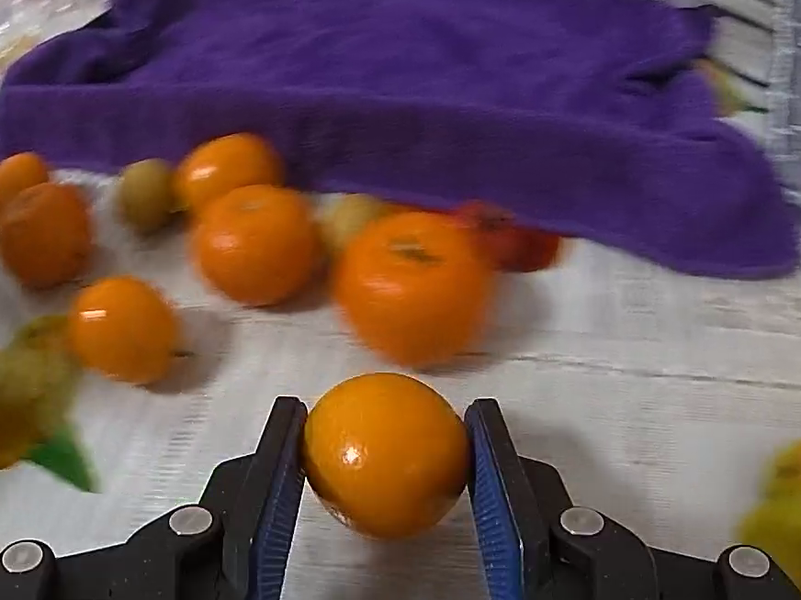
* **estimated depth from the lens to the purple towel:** 10.3 inches
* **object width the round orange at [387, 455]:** 1.2 inches
